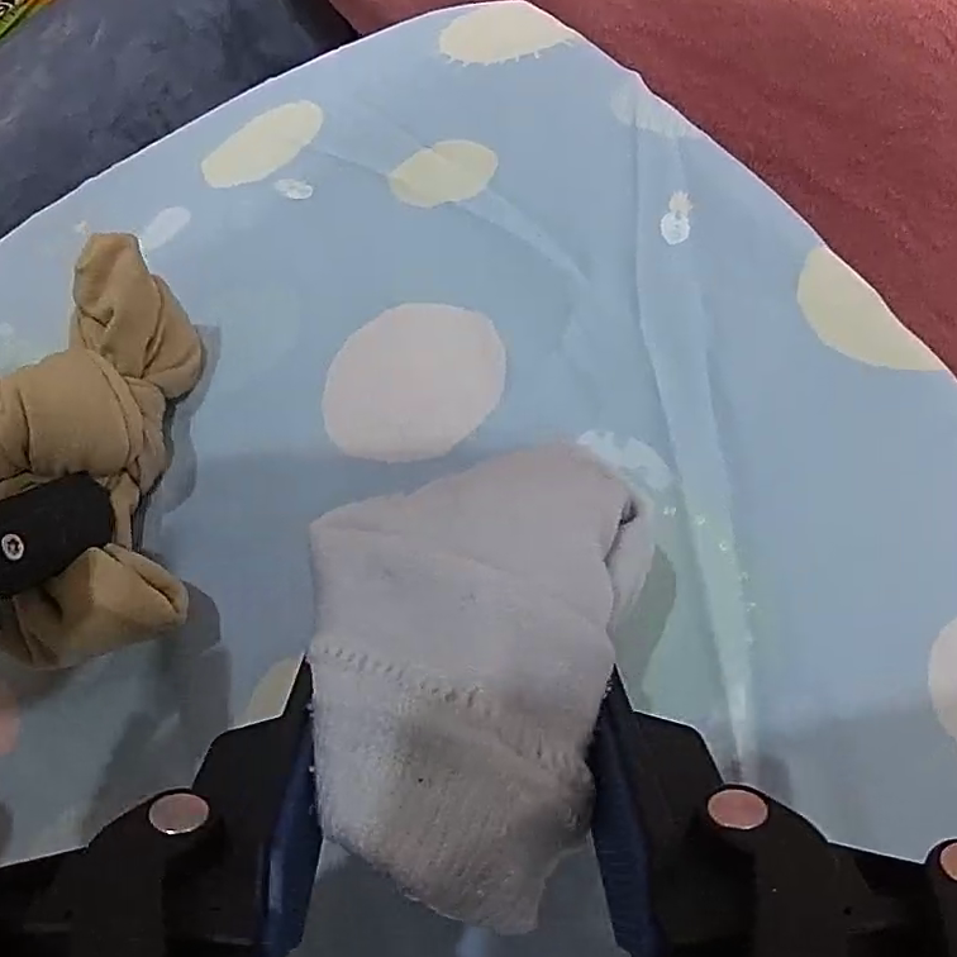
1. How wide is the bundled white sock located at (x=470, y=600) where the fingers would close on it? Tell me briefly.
Measured across, the bundled white sock located at (x=470, y=600) comes to 3.9 centimeters.
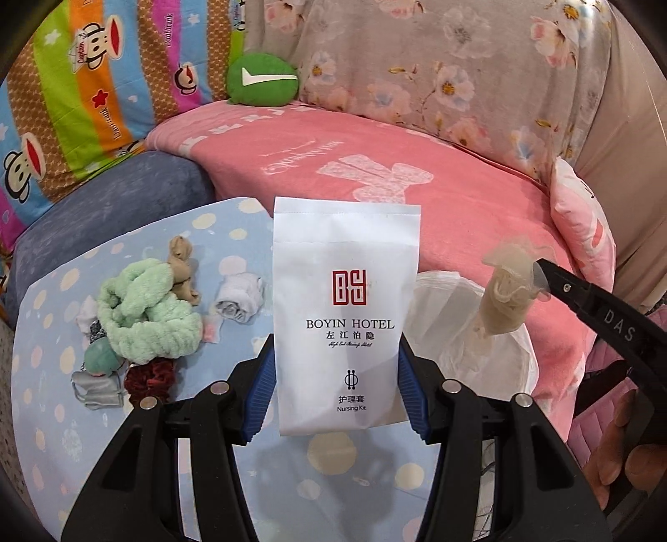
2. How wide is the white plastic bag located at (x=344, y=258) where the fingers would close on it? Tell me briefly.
Measured across, the white plastic bag located at (x=344, y=258) comes to 5.7 centimeters.
